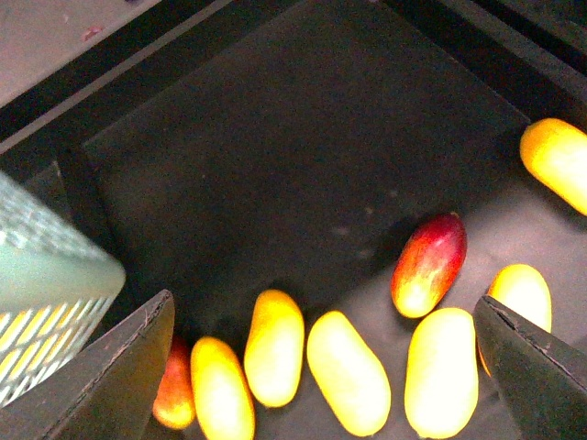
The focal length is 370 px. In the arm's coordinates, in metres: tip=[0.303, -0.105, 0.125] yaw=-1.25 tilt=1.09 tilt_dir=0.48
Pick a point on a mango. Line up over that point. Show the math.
Mango: pixel (429, 263)
Going straight down, the gripper lands at: (390, 405)
Offset right in the picture: about 0.056 m
Offset up in the picture: about 0.125 m
Picture right, in the arm's axes = (cos(yaw), sin(yaw)) = (cos(-1.25), sin(-1.25)) = (0.315, -0.949)
Picture up, in the arm's axes = (-sin(yaw), cos(yaw)) = (0.949, 0.315)
Move = offset right * picture right + offset up * picture up = 0.056 * (0.315, -0.949) + 0.125 * (0.949, 0.315) = (0.136, -0.014) m
New position = tip + move = (0.303, -0.105) + (0.136, -0.014) = (0.439, -0.119) m
Length of the move = sqrt(0.136^2 + (-0.014)^2) = 0.137 m
Already lined up (within 0.02 m)? 0.137 >= 0.02, so no
